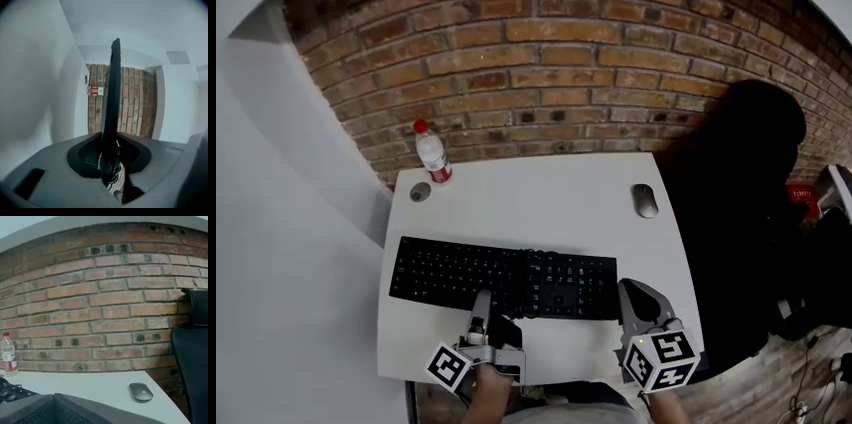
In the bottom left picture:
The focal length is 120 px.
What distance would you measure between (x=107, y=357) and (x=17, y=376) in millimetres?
460

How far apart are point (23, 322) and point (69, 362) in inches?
12.62

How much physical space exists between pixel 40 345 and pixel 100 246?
57.4 centimetres

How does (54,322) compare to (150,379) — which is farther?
(54,322)

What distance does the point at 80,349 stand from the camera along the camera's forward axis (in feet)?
1.772

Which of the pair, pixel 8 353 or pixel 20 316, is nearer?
pixel 8 353

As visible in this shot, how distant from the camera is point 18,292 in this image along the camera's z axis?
515 millimetres

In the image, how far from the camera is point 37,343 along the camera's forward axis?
51.6 cm

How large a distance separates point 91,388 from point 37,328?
37.8cm

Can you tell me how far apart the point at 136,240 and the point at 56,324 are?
0.586 metres

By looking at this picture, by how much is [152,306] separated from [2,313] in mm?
775

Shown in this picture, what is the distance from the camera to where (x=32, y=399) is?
0.069 meters

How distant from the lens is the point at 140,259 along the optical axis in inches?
23.52

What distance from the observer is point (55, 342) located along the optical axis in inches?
20.76

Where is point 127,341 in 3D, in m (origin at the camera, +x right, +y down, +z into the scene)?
(0.112, 0.096, 0.569)

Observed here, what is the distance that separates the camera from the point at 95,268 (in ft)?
1.860

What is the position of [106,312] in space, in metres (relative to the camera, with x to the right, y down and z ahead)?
(0.013, -0.034, 0.563)

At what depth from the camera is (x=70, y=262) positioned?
553 mm

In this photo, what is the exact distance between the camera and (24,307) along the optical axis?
51.6 centimetres

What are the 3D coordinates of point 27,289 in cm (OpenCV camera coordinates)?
(-37.7, -17.2, 52.2)

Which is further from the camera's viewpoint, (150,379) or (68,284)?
(68,284)
